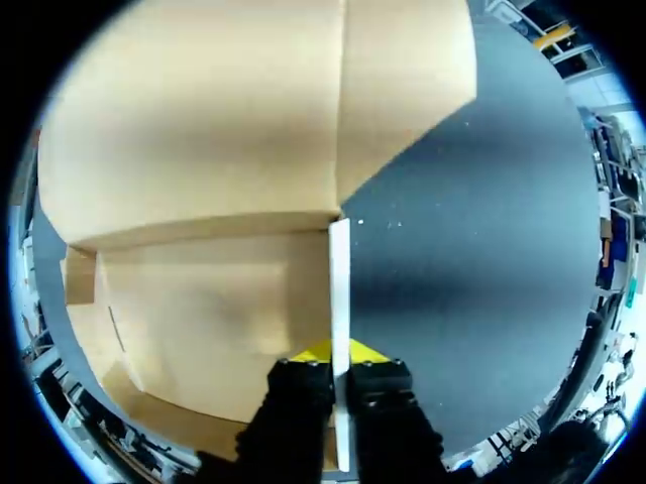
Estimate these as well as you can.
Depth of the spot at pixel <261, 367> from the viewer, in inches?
4.2
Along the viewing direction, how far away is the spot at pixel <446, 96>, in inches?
3.8
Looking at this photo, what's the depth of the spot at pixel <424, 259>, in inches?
4.3
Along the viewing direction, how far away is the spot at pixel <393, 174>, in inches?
4.0
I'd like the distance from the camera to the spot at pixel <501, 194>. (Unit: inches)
4.3
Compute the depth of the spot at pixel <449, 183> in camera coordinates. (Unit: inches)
4.1
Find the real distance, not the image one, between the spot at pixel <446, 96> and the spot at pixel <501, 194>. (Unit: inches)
3.0
